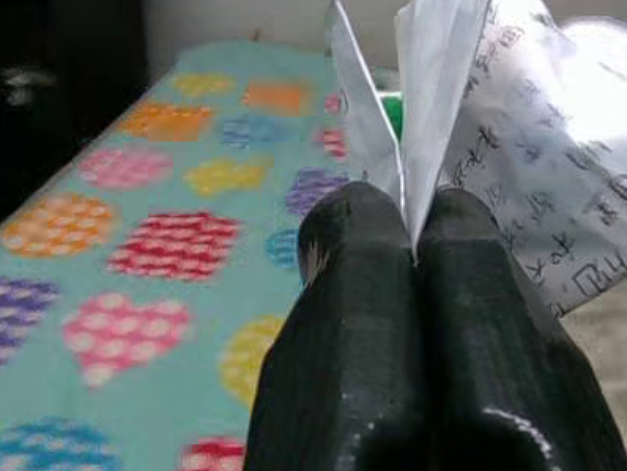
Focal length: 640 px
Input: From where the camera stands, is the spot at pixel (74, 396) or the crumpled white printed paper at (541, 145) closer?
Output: the crumpled white printed paper at (541, 145)
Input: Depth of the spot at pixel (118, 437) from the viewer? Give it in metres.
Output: approx. 0.557 metres
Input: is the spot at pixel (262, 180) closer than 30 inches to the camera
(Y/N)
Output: N
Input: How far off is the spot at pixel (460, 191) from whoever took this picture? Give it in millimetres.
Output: approx. 96 millimetres
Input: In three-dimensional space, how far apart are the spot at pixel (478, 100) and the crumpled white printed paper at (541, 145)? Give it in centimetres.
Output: approx. 1.5 centimetres
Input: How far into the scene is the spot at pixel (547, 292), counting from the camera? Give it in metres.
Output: approx. 0.111 metres
